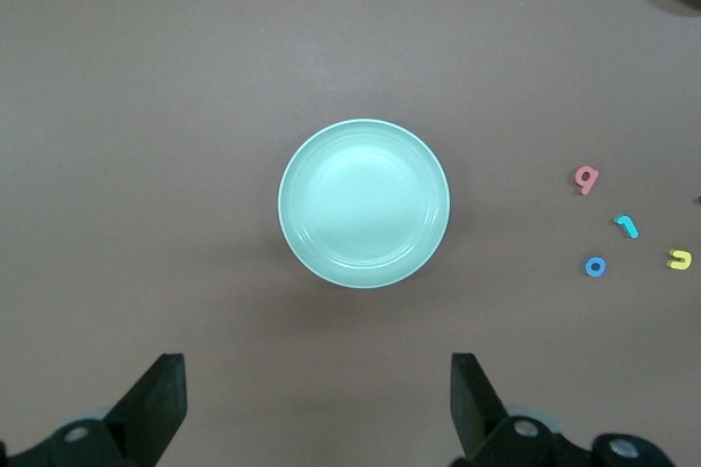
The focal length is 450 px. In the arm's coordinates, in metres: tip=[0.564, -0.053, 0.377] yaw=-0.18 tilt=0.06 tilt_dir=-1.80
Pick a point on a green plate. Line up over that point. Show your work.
Green plate: pixel (363, 205)
Going straight down, the gripper lands at: (340, 199)
Offset right in the picture: about 0.028 m
Offset up in the picture: about -0.007 m
Picture right, in the arm's axes = (cos(yaw), sin(yaw)) = (cos(-0.18), sin(-0.18)) = (0.984, -0.179)
Picture up, in the arm's axes = (-sin(yaw), cos(yaw)) = (0.179, 0.984)
Move = offset right * picture right + offset up * picture up = 0.028 * (0.984, -0.179) + (-0.007) * (0.179, 0.984) = (0.026, -0.012) m
New position = tip + move = (0.564, -0.053) + (0.026, -0.012) = (0.590, -0.065) m
Distance to move = sqrt(0.026^2 + (-0.012)^2) = 0.029 m
Lined up to begin with (within 0.02 m)? 0.029 >= 0.02, so no
